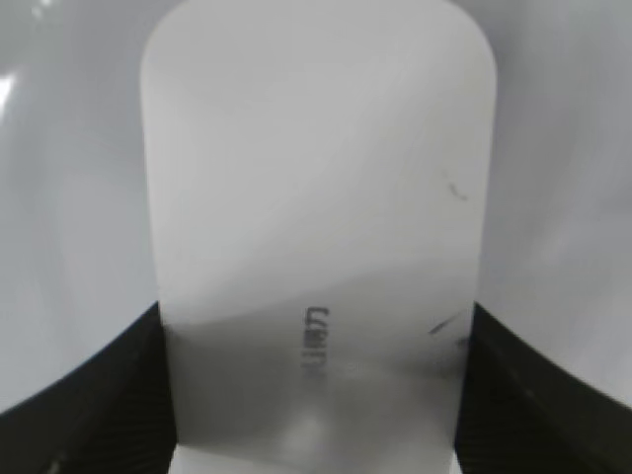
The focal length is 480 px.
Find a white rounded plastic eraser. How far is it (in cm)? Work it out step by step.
Location: (319, 130)
Opposite edges: (153, 237), (480, 237)
Apparent size = 480 - 153 = 327 px
Real size: about 6.1 cm
Depth = focal length * real size / apparent size = 480 * 6.1 / 327 = 9.0 cm
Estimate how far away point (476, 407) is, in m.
0.092
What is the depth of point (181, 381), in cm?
10.0
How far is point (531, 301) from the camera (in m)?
0.157
